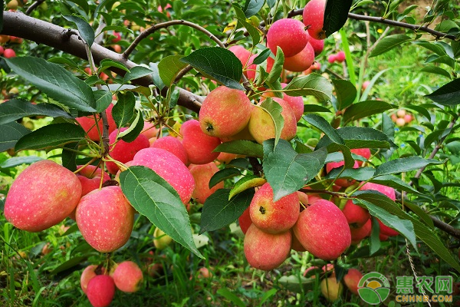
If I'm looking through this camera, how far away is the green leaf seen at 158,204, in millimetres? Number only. 387
